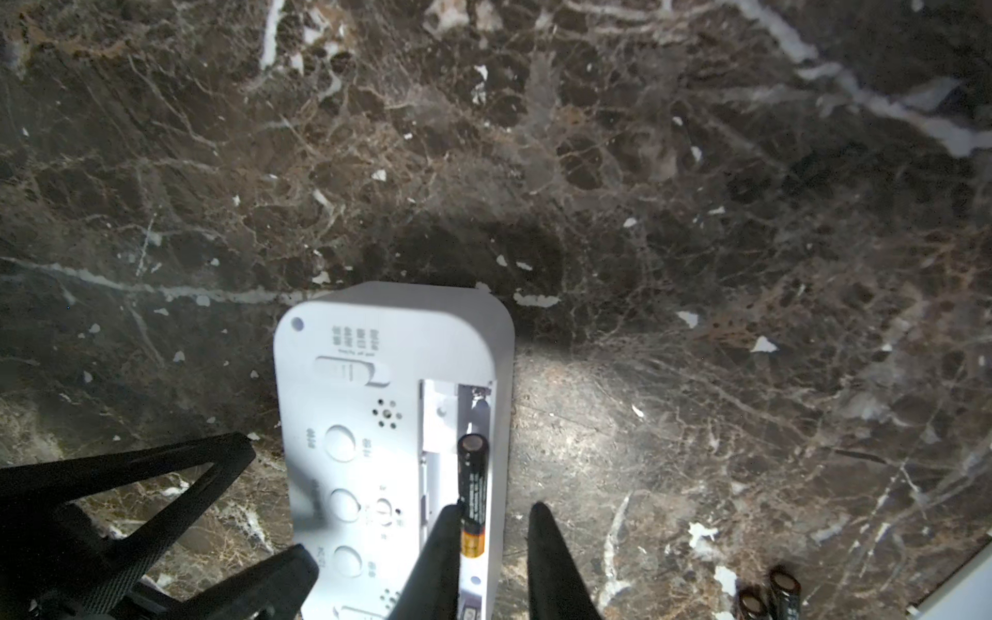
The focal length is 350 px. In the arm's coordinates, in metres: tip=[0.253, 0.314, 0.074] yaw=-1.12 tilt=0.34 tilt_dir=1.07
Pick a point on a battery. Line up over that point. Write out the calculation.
Battery: at (473, 482)
Where the gripper would land: (520, 415)
Error right in the image ~ -0.009 m
Error up in the image ~ -0.001 m
Image right, in the arm's axes = (cos(yaw), sin(yaw)) = (cos(-1.12), sin(-1.12)) = (0.436, -0.900)
Image up, in the arm's axes = (-sin(yaw), cos(yaw)) = (0.900, 0.436)
Move = error right * image right + error up * image up = -0.009 * (0.436, -0.900) + (-0.001) * (0.900, 0.436) = (-0.005, 0.008) m
Goal = tip + move = (0.253, 0.314) + (-0.005, 0.008) = (0.248, 0.322) m
Distance to move = sqrt((-0.005)**2 + 0.008**2) = 0.009 m
Lined up before moving (within 0.02 m)? 0.009 < 0.02, so yes
